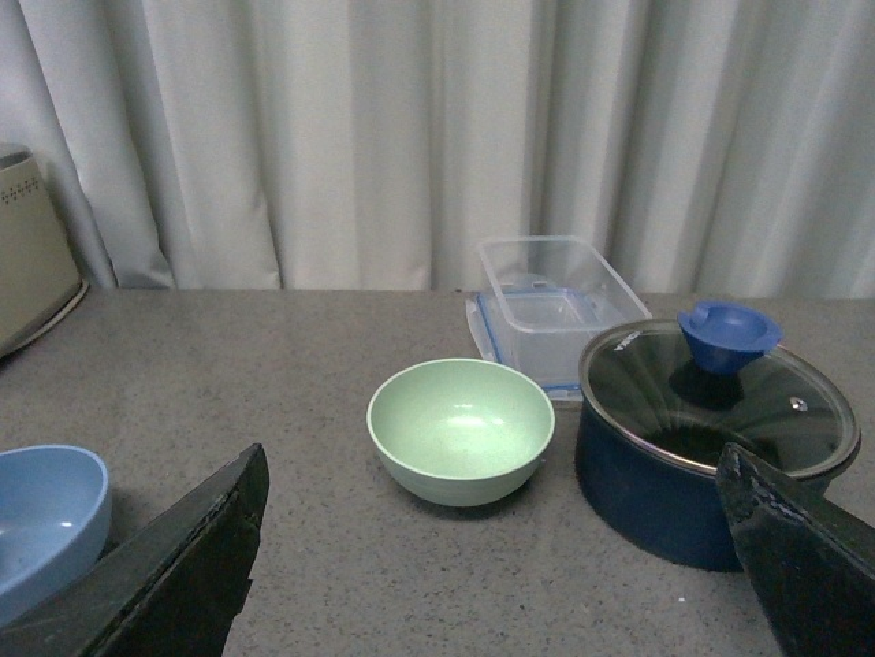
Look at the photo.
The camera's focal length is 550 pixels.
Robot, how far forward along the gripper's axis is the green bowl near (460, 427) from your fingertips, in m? 0.280 meters
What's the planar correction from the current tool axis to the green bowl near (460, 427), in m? 0.009 meters to the right and 0.225 meters down
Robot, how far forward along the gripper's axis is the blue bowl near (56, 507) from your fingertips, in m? 0.188 meters
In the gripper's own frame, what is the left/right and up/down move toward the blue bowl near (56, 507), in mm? 274 millimeters to the left and 222 millimeters down
